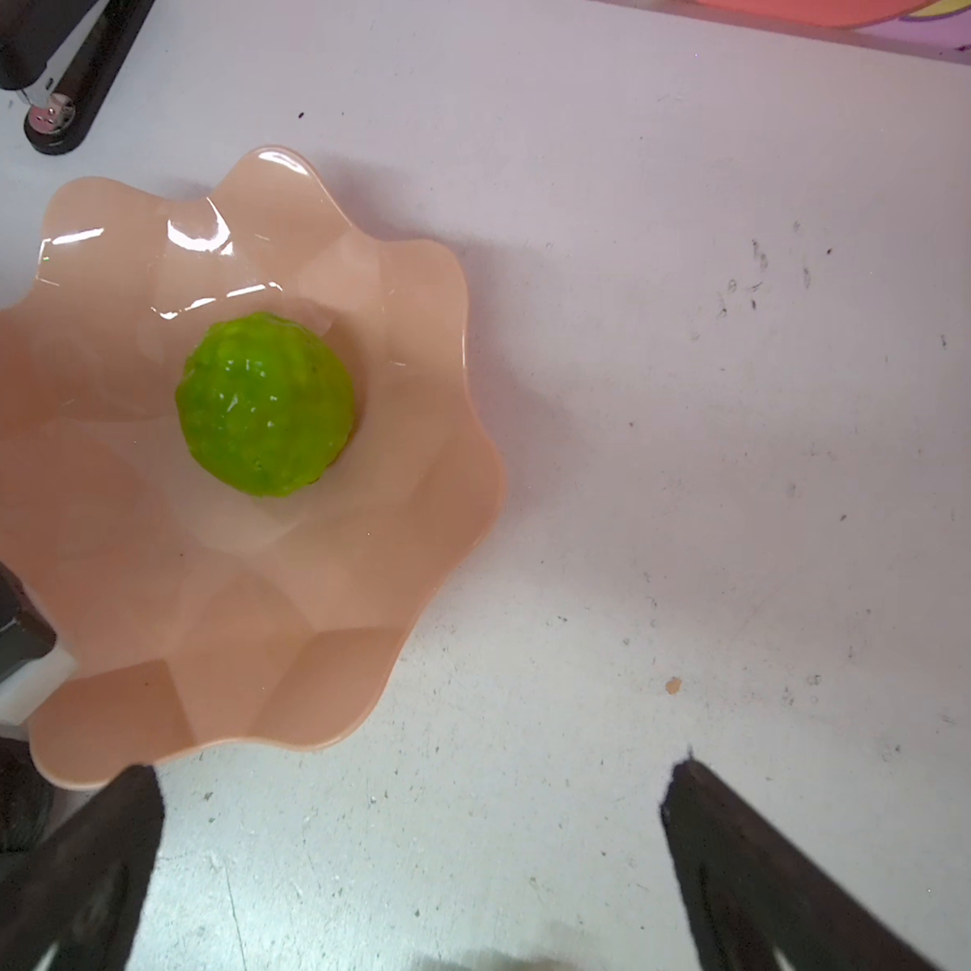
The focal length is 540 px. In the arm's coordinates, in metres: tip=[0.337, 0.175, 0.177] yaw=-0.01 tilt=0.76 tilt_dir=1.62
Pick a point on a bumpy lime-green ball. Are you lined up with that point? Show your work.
Bumpy lime-green ball: pixel (267, 404)
Spot straight below the gripper: (427, 708)
Gap right in the picture: about -0.060 m
Gap up in the picture: about 0.109 m
Picture right, in the arm's axes = (cos(yaw), sin(yaw)) = (cos(-0.01), sin(-0.01)) = (1.000, -0.010)
Picture up, in the arm's axes = (-sin(yaw), cos(yaw)) = (0.010, 1.000)
Move = gap right * picture right + gap up * picture up = -0.060 * (1.000, -0.010) + 0.109 * (0.010, 1.000) = (-0.059, 0.110) m
Goal = tip + move = (0.337, 0.175) + (-0.059, 0.110) = (0.278, 0.285) m
Distance to move = sqrt((-0.059)^2 + 0.110^2) = 0.125 m
Lined up (within 0.02 m)? 0.125 >= 0.02, so no
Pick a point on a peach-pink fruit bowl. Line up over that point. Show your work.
Peach-pink fruit bowl: pixel (257, 621)
Spot straight below the gripper: (427, 708)
Gap right in the picture: about -0.075 m
Gap up in the picture: about 0.035 m
Picture right, in the arm's axes = (cos(yaw), sin(yaw)) = (cos(-0.01), sin(-0.01)) = (1.000, -0.010)
Picture up, in the arm's axes = (-sin(yaw), cos(yaw)) = (0.010, 1.000)
Move = gap right * picture right + gap up * picture up = -0.075 * (1.000, -0.010) + 0.035 * (0.010, 1.000) = (-0.075, 0.036) m
Goal = tip + move = (0.337, 0.175) + (-0.075, 0.036) = (0.262, 0.211) m
Distance to move = sqrt((-0.075)^2 + 0.036^2) = 0.083 m
Lined up before moving (within 0.02 m)? 0.083 >= 0.02, so no
